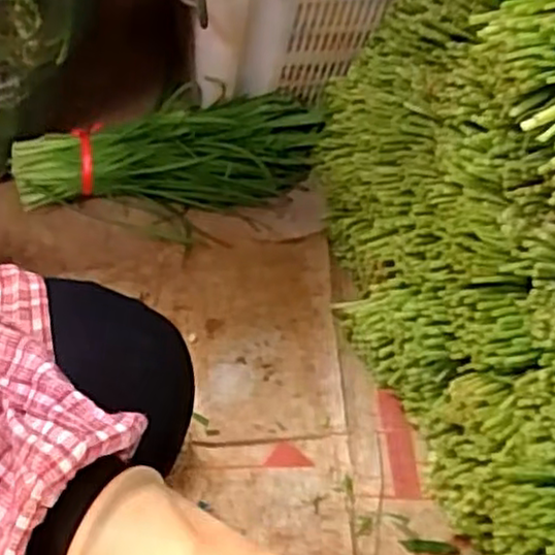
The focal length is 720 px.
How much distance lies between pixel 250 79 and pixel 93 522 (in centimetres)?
74.8

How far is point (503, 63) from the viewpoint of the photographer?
0.613 meters

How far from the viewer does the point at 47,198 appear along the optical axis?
0.900 m

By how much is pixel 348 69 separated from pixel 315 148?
112 mm

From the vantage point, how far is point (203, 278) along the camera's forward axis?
36.29 inches

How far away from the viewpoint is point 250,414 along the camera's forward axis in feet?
2.787

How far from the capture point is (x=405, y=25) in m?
0.831

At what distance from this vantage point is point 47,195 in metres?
0.898

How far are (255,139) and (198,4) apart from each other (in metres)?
0.208

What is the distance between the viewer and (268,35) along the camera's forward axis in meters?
0.870

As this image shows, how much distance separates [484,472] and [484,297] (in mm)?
171

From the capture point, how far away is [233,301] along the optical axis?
0.914 m

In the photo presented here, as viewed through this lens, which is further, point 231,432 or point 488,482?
point 231,432

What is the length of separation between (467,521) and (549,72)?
1.500 ft

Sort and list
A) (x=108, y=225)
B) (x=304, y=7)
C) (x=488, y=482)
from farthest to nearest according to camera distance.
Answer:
(x=108, y=225) → (x=304, y=7) → (x=488, y=482)

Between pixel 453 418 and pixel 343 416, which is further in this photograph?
pixel 343 416

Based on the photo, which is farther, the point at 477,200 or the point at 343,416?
the point at 343,416

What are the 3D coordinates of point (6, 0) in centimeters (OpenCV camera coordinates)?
(-27.6, -28.3, 69.5)

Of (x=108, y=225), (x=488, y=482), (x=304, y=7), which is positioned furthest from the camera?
(x=108, y=225)

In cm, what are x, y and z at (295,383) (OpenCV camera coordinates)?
(1.8, 12.4, 87.2)

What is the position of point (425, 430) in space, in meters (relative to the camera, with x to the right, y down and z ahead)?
(0.162, 0.170, 0.853)

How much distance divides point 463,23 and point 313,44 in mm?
205

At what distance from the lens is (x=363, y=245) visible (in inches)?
35.72
